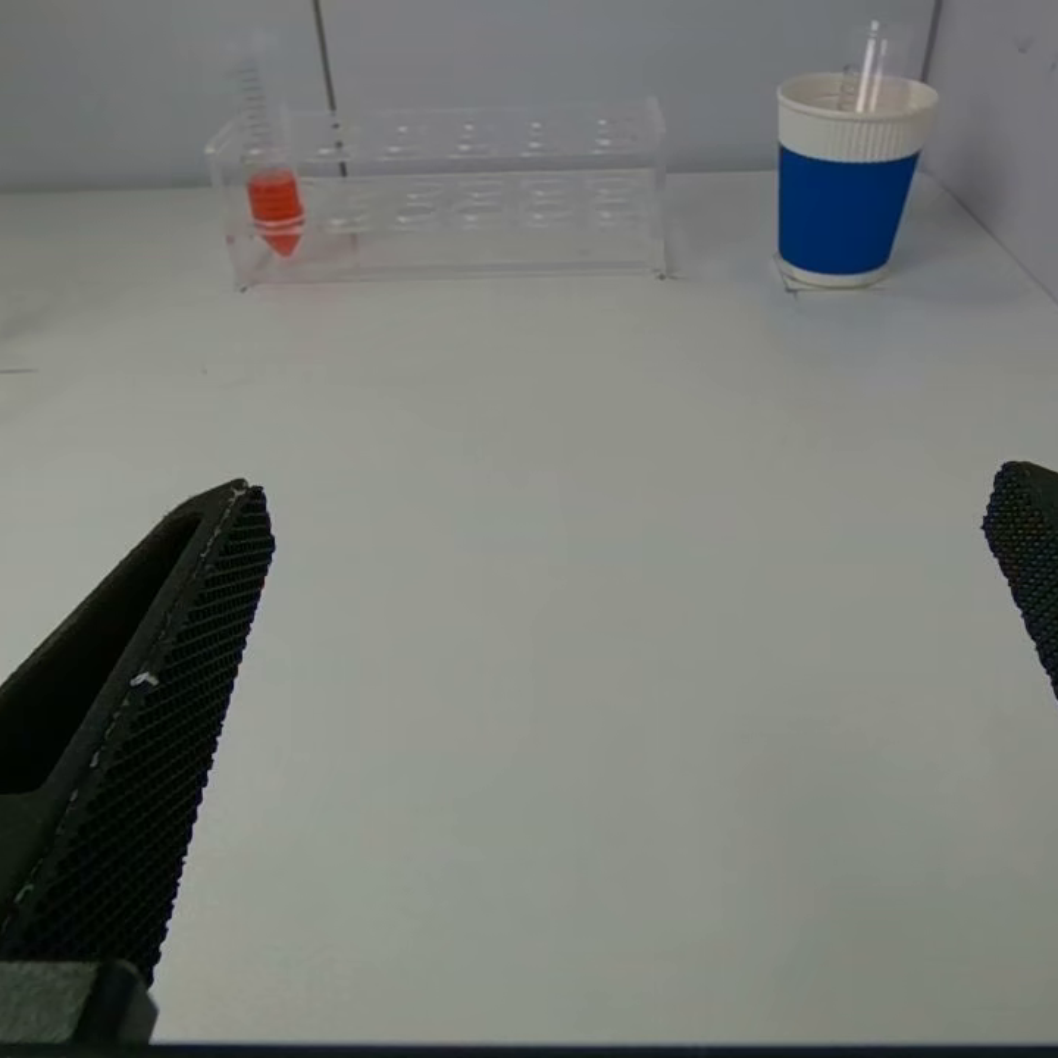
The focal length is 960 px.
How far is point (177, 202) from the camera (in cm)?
64.1
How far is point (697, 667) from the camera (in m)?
0.293
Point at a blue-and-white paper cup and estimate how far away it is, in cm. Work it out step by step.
Position in the image: (845, 152)
Edge pixels: (857, 112), (857, 285)
Span in pixels = 285 − 112 = 173 px
Actual span ≈ 8.7 cm
Distance = focal length × actual span ÷ span in pixels = 960 × 8.7 ÷ 173 = 48.3 cm
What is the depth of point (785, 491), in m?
0.362
